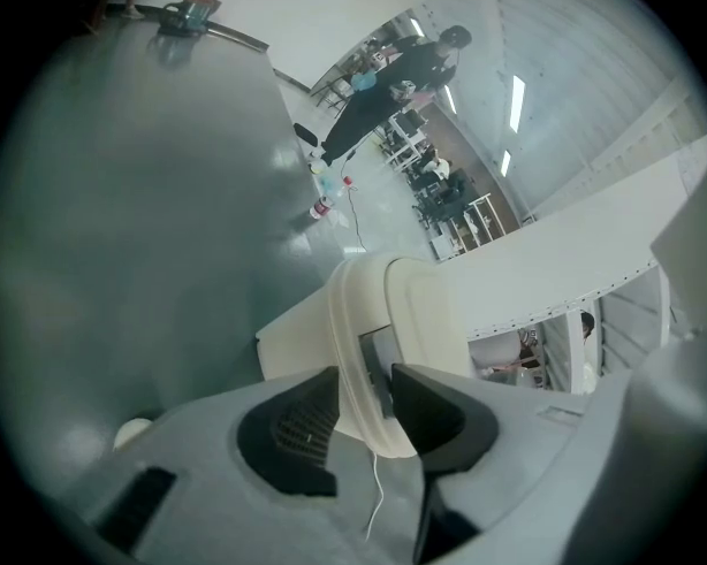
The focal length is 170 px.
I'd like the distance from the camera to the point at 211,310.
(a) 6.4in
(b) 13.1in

(b)

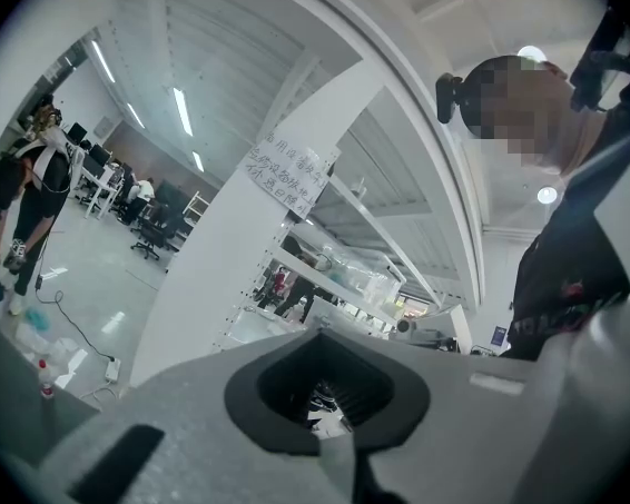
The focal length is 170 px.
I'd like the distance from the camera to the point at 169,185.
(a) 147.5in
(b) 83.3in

(a)

